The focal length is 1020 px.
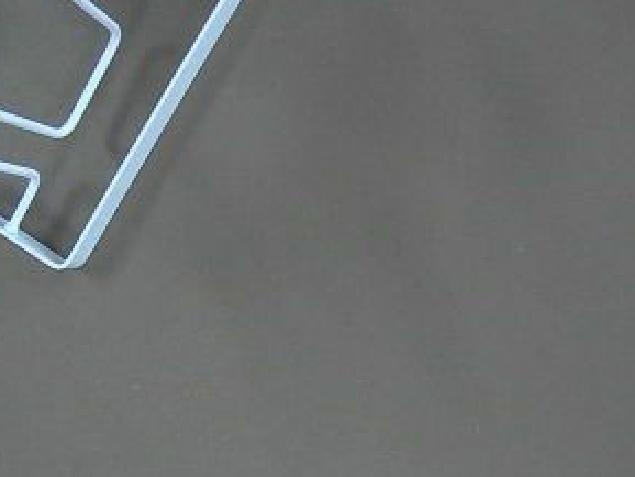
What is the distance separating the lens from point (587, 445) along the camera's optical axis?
0.356 m

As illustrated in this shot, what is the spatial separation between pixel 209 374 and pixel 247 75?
0.363 ft

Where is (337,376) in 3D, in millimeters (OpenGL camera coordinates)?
(7, -51, -374)

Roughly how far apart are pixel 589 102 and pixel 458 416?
121 mm

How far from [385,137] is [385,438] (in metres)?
0.110

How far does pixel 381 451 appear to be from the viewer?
371 millimetres

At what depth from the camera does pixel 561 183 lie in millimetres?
358

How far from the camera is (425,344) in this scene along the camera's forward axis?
368 millimetres

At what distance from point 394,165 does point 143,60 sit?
100 millimetres

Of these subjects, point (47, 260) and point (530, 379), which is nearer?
point (530, 379)

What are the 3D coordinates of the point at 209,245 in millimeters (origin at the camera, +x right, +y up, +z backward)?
(-40, -3, -384)

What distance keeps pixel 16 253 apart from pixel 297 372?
0.384 ft

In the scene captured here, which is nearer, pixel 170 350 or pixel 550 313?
pixel 550 313

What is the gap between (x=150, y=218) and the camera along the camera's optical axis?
0.388 m

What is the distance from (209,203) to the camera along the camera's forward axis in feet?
1.259

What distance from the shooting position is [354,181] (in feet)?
1.222

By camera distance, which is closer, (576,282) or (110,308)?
(576,282)

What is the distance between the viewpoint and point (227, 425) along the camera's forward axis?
0.383m

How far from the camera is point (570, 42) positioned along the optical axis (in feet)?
1.171

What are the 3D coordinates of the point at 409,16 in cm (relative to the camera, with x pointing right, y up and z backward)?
(3.3, 7.8, -36.8)

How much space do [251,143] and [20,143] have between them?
90 mm
